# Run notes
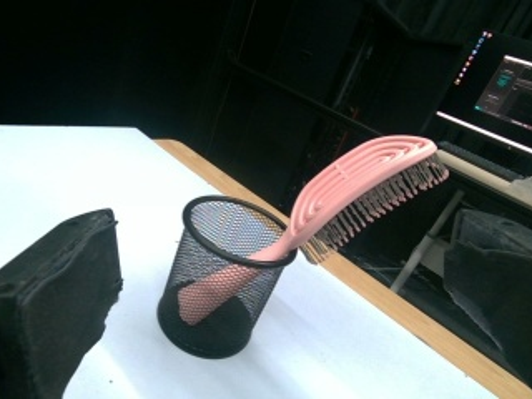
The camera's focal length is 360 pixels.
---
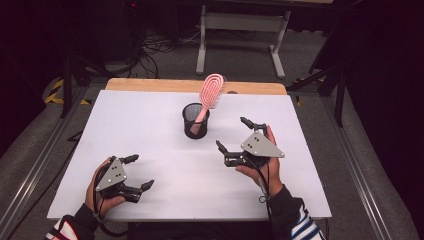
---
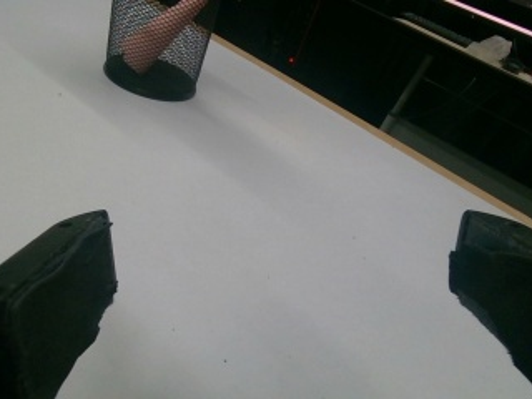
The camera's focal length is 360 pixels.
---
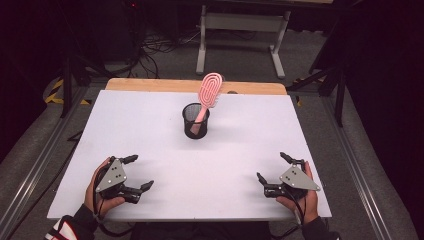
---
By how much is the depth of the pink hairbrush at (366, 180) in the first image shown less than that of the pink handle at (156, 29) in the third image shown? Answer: 3.9 cm
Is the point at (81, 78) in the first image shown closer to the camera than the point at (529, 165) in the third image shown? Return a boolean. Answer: True
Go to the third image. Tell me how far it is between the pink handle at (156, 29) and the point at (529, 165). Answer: 174.9 cm
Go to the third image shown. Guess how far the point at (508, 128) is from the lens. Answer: 155.4 cm
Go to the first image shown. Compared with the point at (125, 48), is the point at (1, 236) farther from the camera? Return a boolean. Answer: False
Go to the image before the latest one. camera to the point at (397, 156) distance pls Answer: 41.4 cm
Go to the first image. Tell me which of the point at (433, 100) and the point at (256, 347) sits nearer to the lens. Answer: The point at (256, 347)
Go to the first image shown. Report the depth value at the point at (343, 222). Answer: 24.4 cm
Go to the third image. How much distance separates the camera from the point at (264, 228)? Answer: 22.3 cm
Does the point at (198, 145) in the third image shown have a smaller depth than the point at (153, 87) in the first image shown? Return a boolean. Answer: True
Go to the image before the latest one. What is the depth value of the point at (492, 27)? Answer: 138.1 cm
